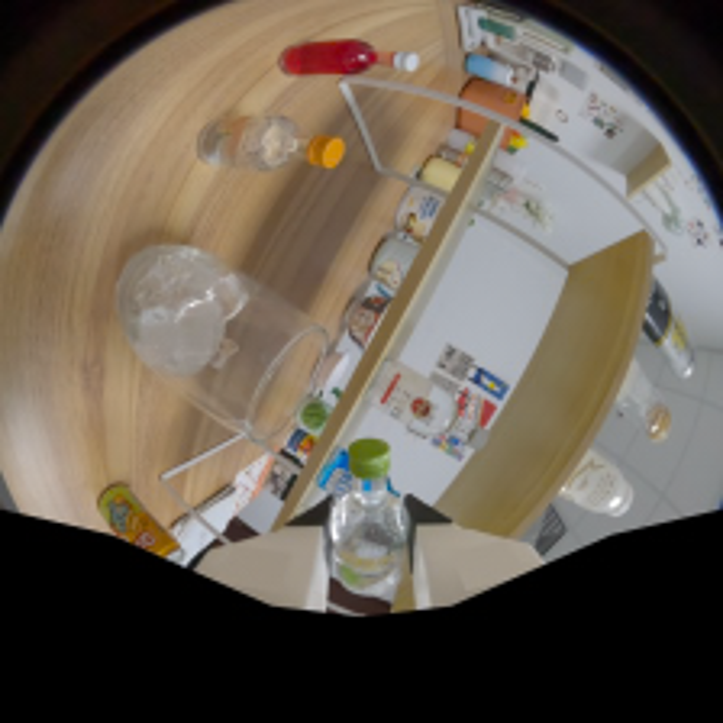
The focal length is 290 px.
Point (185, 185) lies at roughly 0.128m from the camera.
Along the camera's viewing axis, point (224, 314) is 0.103m out.
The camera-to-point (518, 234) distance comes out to 0.313m.
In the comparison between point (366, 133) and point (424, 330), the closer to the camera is point (366, 133).
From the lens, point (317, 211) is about 0.296m away.
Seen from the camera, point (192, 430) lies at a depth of 0.286m.
